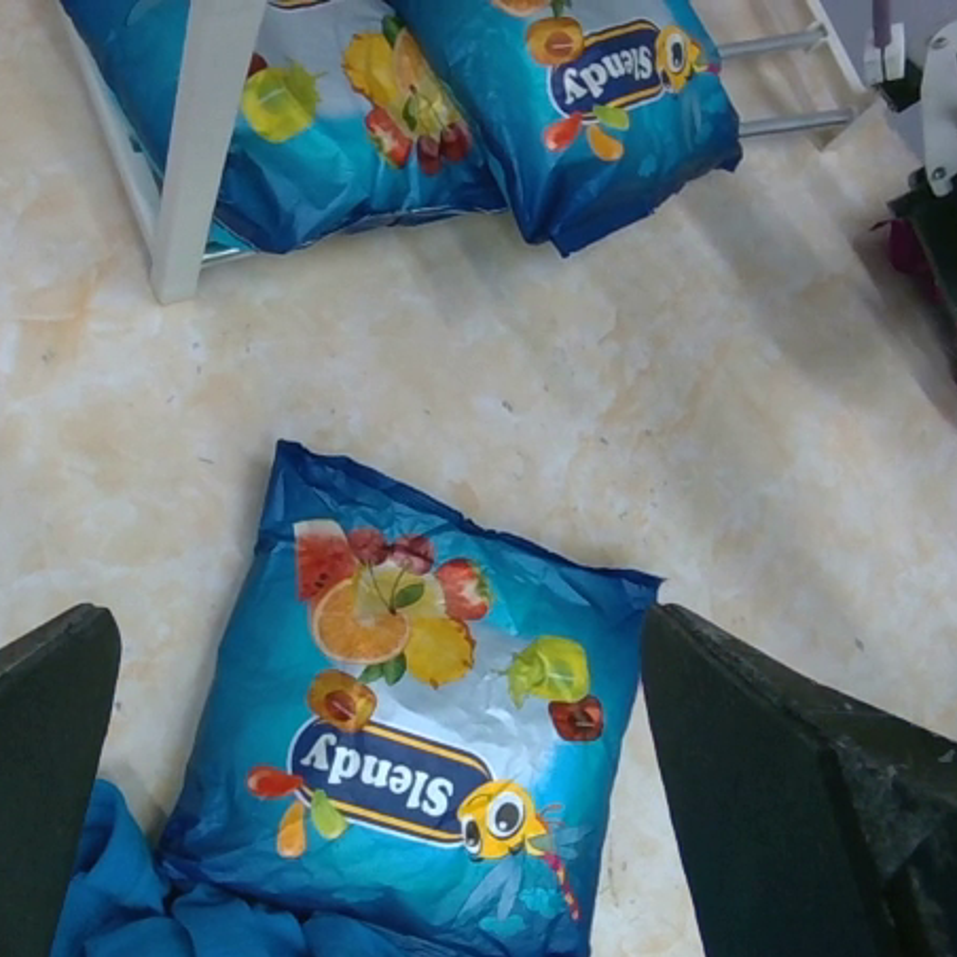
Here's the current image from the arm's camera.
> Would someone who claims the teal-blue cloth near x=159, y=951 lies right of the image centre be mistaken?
Yes.
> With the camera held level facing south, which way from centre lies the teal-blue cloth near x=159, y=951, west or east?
East.
